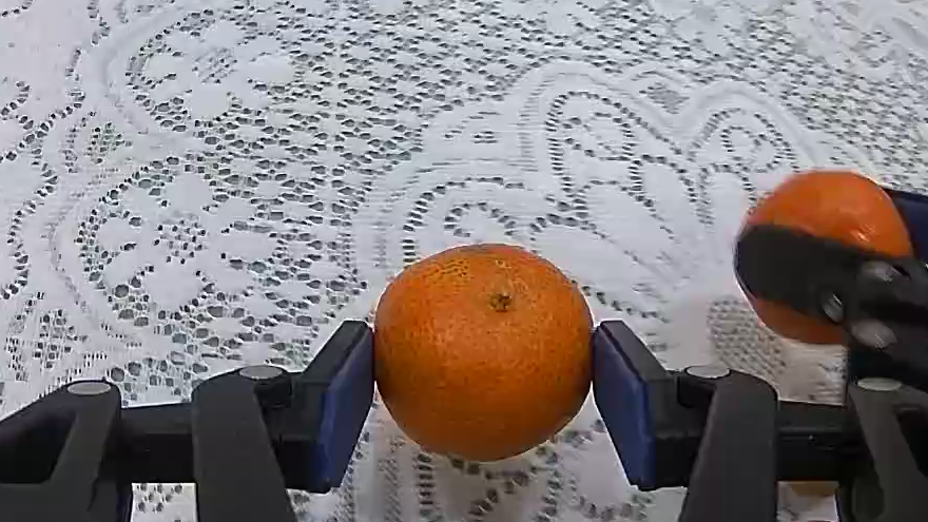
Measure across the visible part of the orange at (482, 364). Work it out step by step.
True size ≈ 4.2 cm
Endpoints: (482, 245), (482, 460)
Size in pixels = 460 - 245 = 215 px
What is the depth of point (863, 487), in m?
0.078
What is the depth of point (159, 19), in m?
0.277
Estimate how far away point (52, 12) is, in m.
0.267
